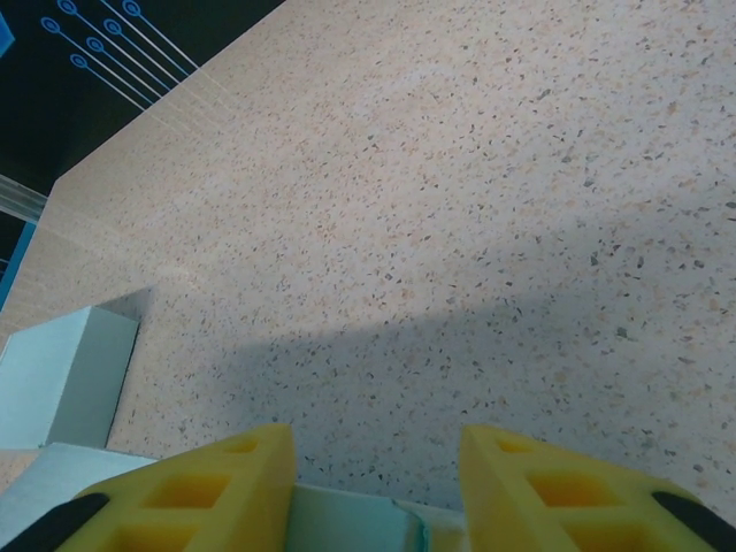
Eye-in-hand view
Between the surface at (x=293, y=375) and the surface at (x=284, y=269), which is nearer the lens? the surface at (x=293, y=375)
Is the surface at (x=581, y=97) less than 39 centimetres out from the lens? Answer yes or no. yes
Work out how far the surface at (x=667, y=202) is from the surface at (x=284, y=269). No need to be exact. 21 centimetres
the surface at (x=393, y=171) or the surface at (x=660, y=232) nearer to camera the surface at (x=660, y=232)
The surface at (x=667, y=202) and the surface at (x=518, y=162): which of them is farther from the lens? the surface at (x=518, y=162)
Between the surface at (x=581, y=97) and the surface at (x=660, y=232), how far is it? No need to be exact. 8 centimetres
